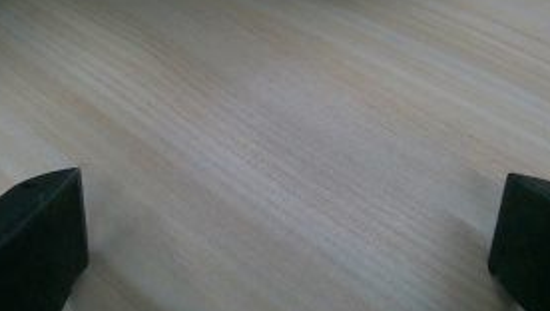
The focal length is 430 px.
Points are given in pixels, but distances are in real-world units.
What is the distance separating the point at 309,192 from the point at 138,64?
6.2 cm

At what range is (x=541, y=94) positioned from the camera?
0.414ft

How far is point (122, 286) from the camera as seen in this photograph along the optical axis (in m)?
0.096

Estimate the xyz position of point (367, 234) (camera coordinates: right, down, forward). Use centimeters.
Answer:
(2.2, 1.9, 10.5)

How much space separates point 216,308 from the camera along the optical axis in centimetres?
9.5

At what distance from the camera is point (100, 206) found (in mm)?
104

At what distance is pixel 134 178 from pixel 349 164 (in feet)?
0.180

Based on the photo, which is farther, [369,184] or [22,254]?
[369,184]

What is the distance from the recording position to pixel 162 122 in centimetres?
11.5

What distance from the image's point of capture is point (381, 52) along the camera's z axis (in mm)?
130

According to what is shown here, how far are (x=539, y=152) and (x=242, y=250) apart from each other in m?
0.082

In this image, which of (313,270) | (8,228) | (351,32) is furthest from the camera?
(351,32)

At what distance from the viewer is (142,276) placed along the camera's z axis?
0.097 m

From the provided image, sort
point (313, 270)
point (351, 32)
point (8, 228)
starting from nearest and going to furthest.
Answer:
1. point (8, 228)
2. point (313, 270)
3. point (351, 32)

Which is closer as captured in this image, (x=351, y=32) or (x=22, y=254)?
(x=22, y=254)

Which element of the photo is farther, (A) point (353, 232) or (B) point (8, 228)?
(A) point (353, 232)

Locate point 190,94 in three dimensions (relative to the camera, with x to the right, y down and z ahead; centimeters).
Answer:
(-2.4, -1.7, 12.0)

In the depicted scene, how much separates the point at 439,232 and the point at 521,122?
0.042 metres

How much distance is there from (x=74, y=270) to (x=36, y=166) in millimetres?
41

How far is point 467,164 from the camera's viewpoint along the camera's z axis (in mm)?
115

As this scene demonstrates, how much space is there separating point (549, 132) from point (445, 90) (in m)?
0.029

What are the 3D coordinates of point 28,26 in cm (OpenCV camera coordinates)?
(-7.6, -4.0, 12.7)

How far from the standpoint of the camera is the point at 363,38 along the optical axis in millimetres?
132
